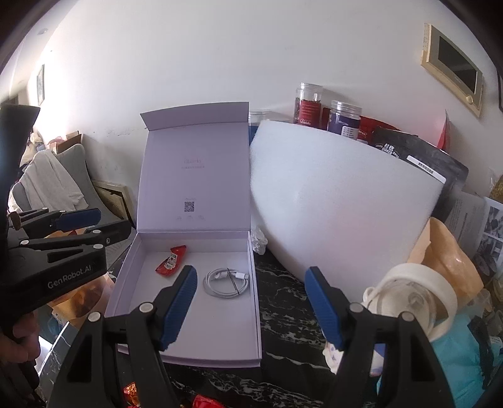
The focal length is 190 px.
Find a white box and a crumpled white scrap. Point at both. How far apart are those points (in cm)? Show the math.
White box: at (192, 320), depth ≈ 26.0 cm
Crumpled white scrap: at (259, 240), depth ≈ 35.4 cm
Gap in the image plane ≈ 16.0 cm
Depth gap = 35.4 − 26.0 = 9.4 cm
Straight-line distance = √(gap in the image plane² + depth gap²) = √(16.0² + 9.4²) = 18.6 cm
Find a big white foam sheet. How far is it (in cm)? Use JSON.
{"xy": [339, 213], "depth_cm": 24.0}
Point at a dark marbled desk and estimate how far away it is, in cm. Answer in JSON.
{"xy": [283, 301], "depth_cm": 29.6}
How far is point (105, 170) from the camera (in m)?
0.770
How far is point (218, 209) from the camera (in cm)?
34.2
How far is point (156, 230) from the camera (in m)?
0.333
